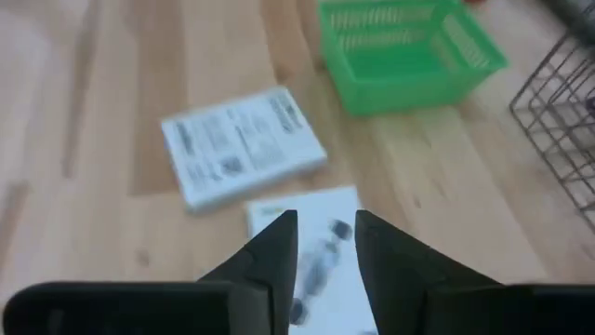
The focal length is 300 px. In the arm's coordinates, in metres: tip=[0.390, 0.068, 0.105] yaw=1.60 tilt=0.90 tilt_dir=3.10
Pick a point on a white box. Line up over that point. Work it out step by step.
White box: pixel (243, 142)
Going straight down, the gripper lands at: (296, 282)
Error right in the picture ≈ -0.046 m
Error up in the picture ≈ 0.107 m
Picture right, in the arm's axes = (cos(yaw), sin(yaw)) = (cos(1.60), sin(1.60)) = (-0.029, 1.000)
Picture up, in the arm's axes = (-sin(yaw), cos(yaw)) = (-1.000, -0.029)
Move = error right × picture right + error up × picture up = -0.046 × (-0.029, 1.000) + 0.107 × (-1.000, -0.029) = (-0.106, -0.049) m
New position = tip + move = (0.390, 0.068) + (-0.106, -0.049) = (0.284, 0.019) m
Distance to move = √((-0.106)² + (-0.049)²) = 0.117 m
Lined up already (within 0.02 m)? 0.117 ≥ 0.02, so no
